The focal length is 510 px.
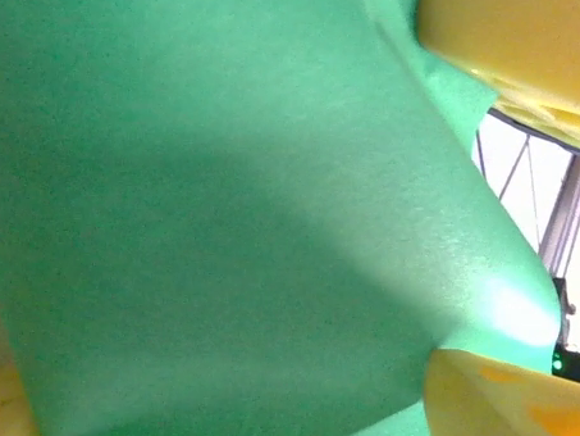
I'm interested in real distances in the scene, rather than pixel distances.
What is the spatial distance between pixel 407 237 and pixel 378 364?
0.024 m

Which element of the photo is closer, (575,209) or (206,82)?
(206,82)

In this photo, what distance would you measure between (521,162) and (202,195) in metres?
0.349

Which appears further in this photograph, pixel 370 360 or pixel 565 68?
pixel 370 360

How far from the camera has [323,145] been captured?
0.072m

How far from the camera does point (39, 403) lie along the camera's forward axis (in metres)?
0.070

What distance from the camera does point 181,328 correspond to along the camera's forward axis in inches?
2.98

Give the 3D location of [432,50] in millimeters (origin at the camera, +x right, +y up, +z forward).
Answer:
(20, 24, 72)

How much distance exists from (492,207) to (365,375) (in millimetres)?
37

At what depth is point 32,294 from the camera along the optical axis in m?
0.066

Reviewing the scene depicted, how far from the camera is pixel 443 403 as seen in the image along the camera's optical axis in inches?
3.56

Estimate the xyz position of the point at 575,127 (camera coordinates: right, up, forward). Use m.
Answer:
(0.044, 0.014, 0.081)

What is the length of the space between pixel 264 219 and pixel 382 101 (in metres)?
0.024

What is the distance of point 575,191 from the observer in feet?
1.804

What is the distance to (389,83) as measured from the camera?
72mm

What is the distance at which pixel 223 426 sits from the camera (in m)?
0.084

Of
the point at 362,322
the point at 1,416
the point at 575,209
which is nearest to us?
the point at 1,416

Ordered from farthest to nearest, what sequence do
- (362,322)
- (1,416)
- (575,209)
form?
(575,209) → (362,322) → (1,416)

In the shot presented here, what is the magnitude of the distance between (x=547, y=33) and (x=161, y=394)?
0.074m

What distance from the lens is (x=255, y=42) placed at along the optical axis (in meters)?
0.065

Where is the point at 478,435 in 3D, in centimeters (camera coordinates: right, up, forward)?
(2.7, -3.2, 7.8)
